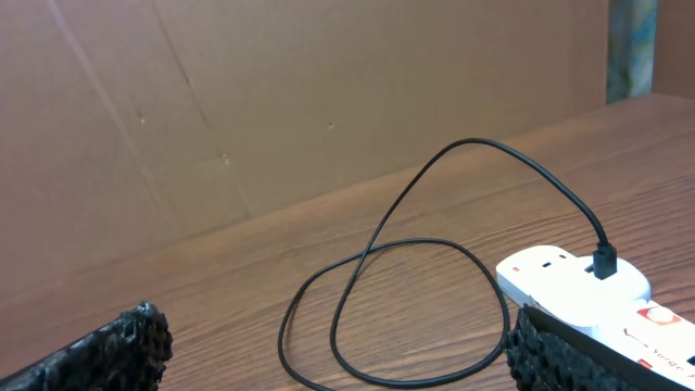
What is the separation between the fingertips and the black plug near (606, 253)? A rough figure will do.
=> Approximately 235 mm
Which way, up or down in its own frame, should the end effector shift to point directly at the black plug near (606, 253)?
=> Down
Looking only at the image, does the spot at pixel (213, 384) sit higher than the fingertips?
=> No
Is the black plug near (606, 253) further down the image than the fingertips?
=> No
